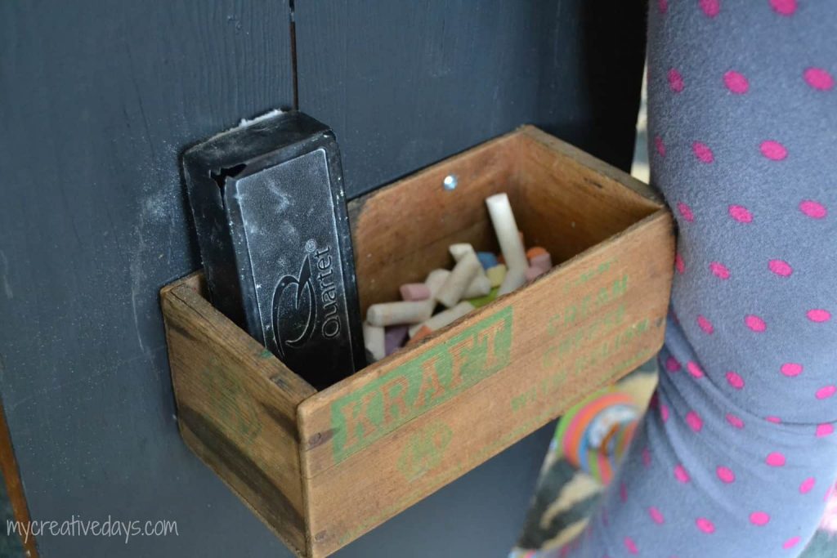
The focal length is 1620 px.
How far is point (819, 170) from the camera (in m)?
0.69
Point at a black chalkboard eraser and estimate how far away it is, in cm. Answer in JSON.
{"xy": [279, 242], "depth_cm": 68.9}
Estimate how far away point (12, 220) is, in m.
0.65
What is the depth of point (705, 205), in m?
0.73
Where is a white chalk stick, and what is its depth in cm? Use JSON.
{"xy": [507, 232], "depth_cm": 80.9}
